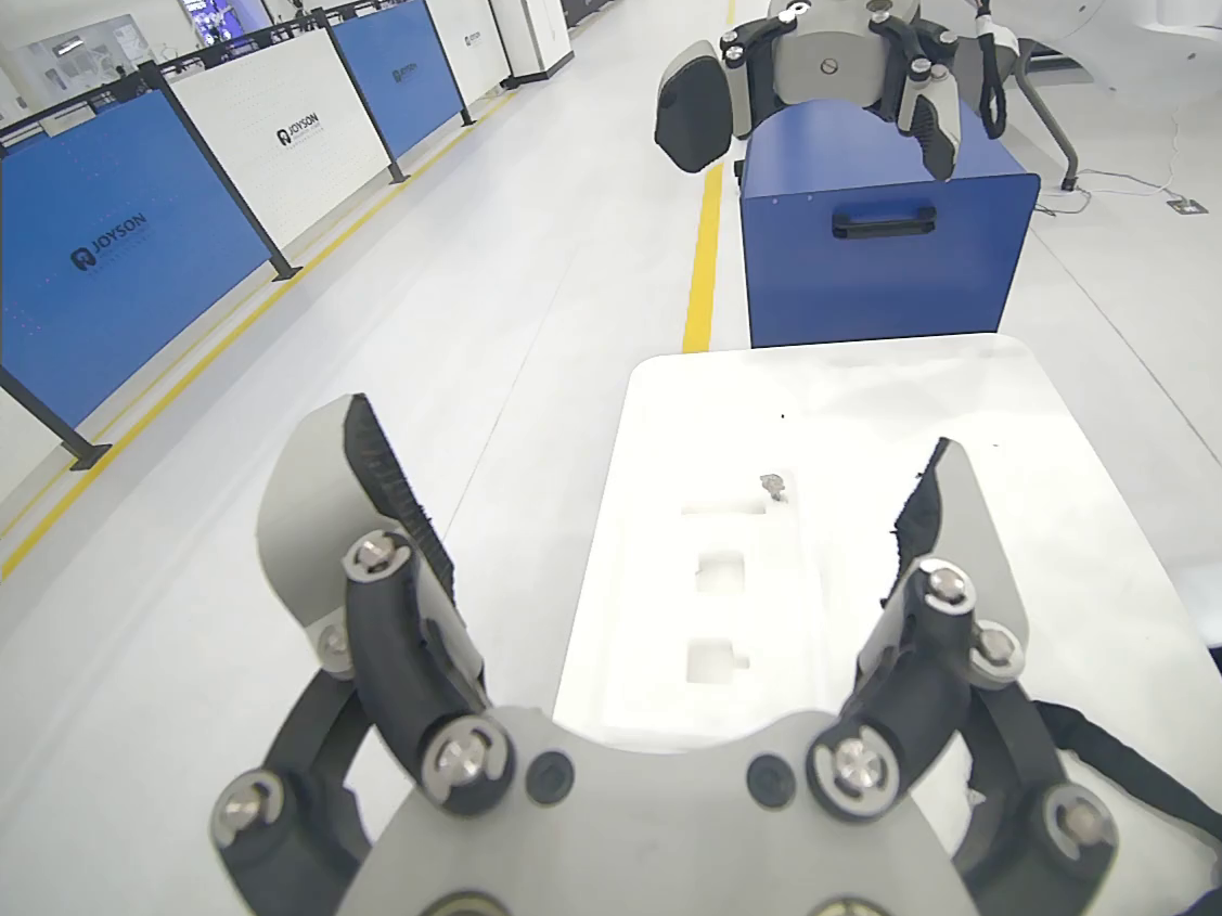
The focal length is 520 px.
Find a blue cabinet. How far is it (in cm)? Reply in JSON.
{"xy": [877, 244], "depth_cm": 76.6}
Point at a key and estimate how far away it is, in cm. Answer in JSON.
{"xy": [774, 481], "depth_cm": 61.1}
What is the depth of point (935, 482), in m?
0.10
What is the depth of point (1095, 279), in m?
1.79
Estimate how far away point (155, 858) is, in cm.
94.8
